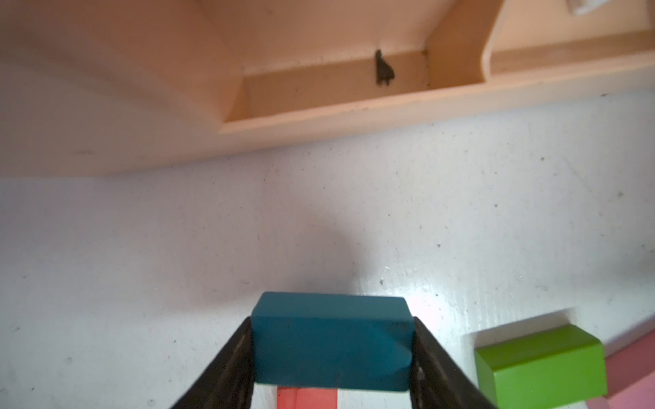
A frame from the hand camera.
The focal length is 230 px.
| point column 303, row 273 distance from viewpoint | 11.8 centimetres. |
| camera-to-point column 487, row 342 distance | 12.6 centimetres. |
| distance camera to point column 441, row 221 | 11.8 centimetres. |
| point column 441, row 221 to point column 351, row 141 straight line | 6.0 centimetres. |
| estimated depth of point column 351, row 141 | 11.2 centimetres. |
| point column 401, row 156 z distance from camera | 11.4 centimetres. |
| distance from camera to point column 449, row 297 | 12.2 centimetres. |
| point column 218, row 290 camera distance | 11.6 centimetres. |
